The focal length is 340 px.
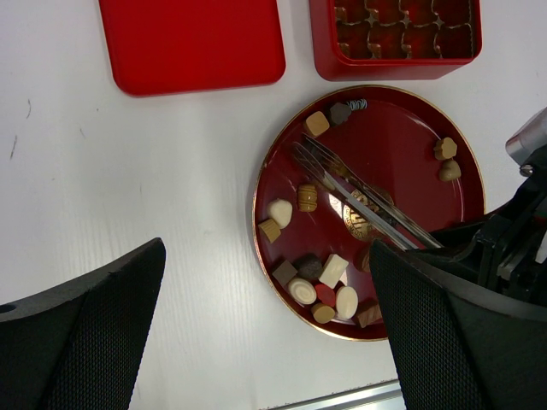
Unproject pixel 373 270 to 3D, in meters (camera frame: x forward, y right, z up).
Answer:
(0.146, 0.043, -0.028)

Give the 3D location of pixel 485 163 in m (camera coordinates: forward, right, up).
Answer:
(0.454, 0.289, 0.059)

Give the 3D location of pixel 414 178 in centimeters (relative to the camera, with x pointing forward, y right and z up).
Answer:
(42.7, 18.0, 3.6)

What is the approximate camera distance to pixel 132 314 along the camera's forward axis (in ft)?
0.374

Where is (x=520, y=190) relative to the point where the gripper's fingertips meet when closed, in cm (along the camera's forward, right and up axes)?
(5.8, 15.7, 2.8)

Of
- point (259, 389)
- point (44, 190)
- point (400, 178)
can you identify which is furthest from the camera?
point (400, 178)

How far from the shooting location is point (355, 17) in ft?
1.202

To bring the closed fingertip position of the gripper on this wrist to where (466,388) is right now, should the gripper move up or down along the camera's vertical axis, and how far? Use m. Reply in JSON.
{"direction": "down", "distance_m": 0.024}

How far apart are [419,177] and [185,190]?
29.0 centimetres

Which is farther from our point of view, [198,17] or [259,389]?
[259,389]

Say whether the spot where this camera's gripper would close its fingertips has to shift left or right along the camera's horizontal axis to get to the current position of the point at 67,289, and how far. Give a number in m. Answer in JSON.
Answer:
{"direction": "left", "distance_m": 0.053}

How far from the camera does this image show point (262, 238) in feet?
1.249

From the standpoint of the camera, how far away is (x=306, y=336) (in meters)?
0.405

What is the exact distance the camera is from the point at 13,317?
2.68 inches

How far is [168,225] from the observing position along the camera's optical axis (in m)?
0.366

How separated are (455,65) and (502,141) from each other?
0.492 feet

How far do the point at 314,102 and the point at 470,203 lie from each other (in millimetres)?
249

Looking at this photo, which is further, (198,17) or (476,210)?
(476,210)

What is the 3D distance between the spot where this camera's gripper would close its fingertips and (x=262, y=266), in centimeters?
21.9

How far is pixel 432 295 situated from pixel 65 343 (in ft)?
0.310

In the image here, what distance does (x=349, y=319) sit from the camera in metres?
0.405

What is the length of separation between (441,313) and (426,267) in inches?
0.90

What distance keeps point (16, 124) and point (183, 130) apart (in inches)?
6.37

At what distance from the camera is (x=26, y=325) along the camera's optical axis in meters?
0.065

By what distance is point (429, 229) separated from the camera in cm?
43.5

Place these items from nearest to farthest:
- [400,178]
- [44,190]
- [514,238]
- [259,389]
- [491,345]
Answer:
1. [491,345]
2. [514,238]
3. [44,190]
4. [259,389]
5. [400,178]

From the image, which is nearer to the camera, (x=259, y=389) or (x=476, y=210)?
(x=259, y=389)
